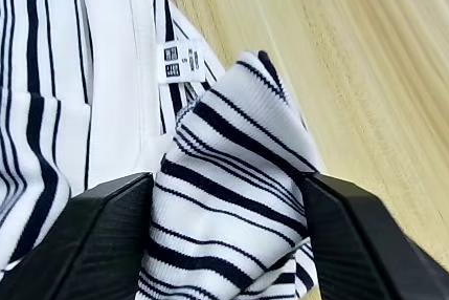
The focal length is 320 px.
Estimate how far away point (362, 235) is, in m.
0.062
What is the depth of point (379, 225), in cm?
6.4
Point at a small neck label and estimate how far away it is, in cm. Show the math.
Position in the image: (181, 58)
Endpoints: (157, 61), (203, 61)
Size in pixels = 203 − 157 = 46 px
True size ≈ 2.0 cm
Depth = focal length × true size ÷ size in pixels = 320 × 2.0 ÷ 46 = 13.9 cm
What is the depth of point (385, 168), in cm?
17.0
